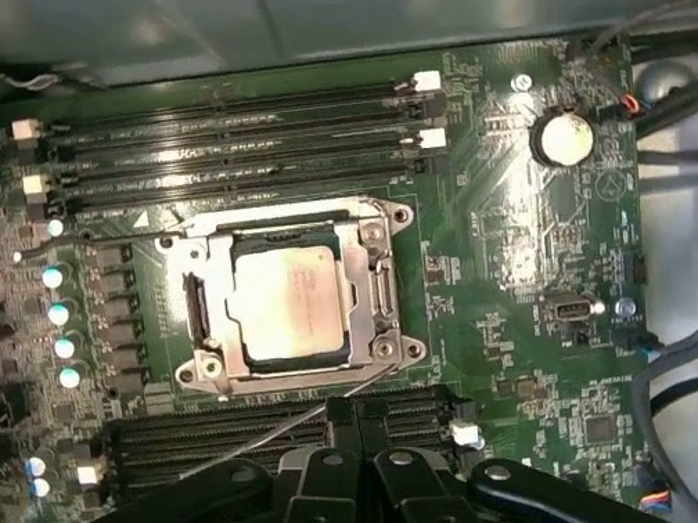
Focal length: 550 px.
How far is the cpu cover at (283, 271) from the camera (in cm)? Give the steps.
Actual size ≈ 7.6 cm
Edges: (277, 206), (295, 390)
Size in the image = sqrt((295 - 277)^2 + (390 - 206)^2) = 185 px
Depth = focal length * actual size / size in the image = 550 * 7.6 / 185 = 22.6 cm
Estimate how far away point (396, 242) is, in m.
0.22
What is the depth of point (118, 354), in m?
0.22
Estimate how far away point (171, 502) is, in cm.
9.7
